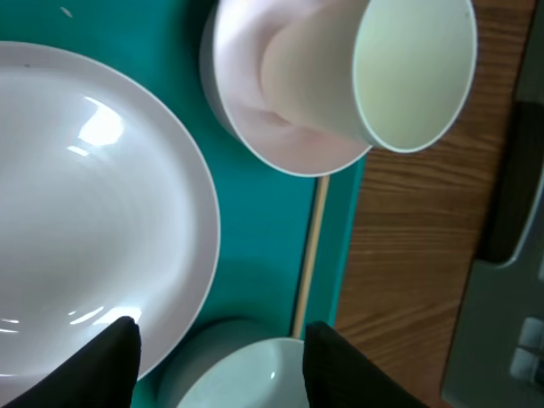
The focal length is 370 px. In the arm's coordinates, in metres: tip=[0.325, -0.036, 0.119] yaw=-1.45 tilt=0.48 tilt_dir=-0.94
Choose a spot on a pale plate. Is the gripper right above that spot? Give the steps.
Pale plate: pixel (39, 214)
Going straight down, the gripper lands at: (132, 220)
Offset right in the picture: about -0.045 m
Offset up in the picture: about 0.008 m
Picture right, in the arm's axes = (cos(yaw), sin(yaw)) = (cos(-1.45), sin(-1.45)) = (0.121, -0.993)
Picture up, in the arm's axes = (-sin(yaw), cos(yaw)) = (0.993, 0.121)
Move = offset right * picture right + offset up * picture up = -0.045 * (0.121, -0.993) + 0.008 * (0.993, 0.121) = (0.002, 0.046) m
New position = tip + move = (0.325, -0.036) + (0.002, 0.046) = (0.327, 0.010) m
Length of the move = sqrt(0.002^2 + 0.046^2) = 0.046 m
Lined up (within 0.02 m)? 0.046 >= 0.02, so no
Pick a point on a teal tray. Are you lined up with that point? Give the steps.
Teal tray: pixel (139, 35)
Going straight down, the gripper lands at: (132, 220)
Offset right in the picture: about 0.010 m
Offset up in the picture: about 0.096 m
Picture right, in the arm's axes = (cos(yaw), sin(yaw)) = (cos(-1.45), sin(-1.45)) = (0.121, -0.993)
Picture up, in the arm's axes = (-sin(yaw), cos(yaw)) = (0.993, 0.121)
Move = offset right * picture right + offset up * picture up = 0.010 * (0.121, -0.993) + 0.096 * (0.993, 0.121) = (0.097, 0.002) m
New position = tip + move = (0.325, -0.036) + (0.097, 0.002) = (0.422, -0.034) m
Length of the move = sqrt(0.097^2 + 0.002^2) = 0.097 m
Lined up (within 0.02 m)? 0.097 >= 0.02, so no
